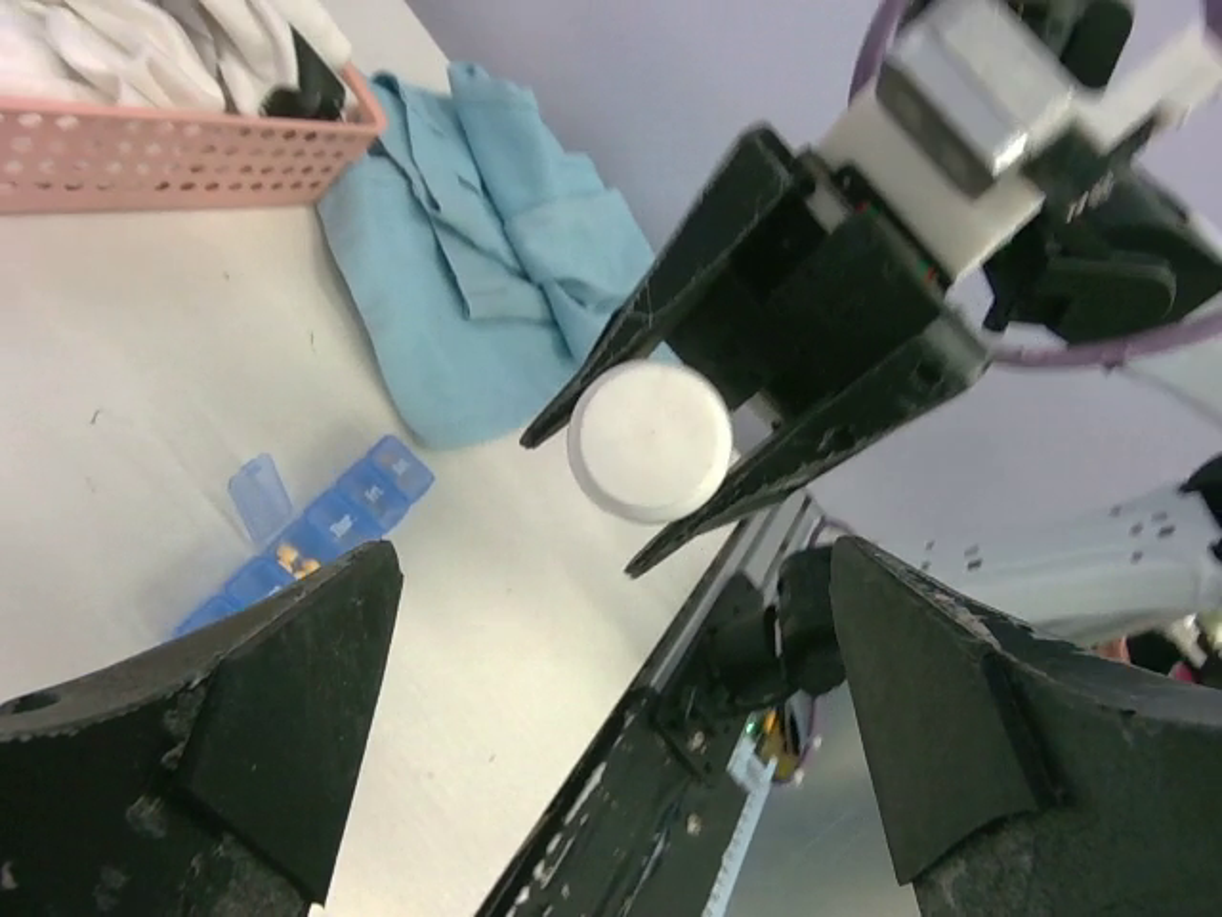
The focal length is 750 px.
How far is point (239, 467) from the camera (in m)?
0.390
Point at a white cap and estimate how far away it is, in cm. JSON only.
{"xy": [652, 434], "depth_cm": 20.5}
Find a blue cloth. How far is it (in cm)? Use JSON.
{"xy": [485, 249], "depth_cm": 59.6}
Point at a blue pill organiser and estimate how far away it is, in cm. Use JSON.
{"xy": [371, 497], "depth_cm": 41.0}
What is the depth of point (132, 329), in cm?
38.3
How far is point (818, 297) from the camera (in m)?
0.234
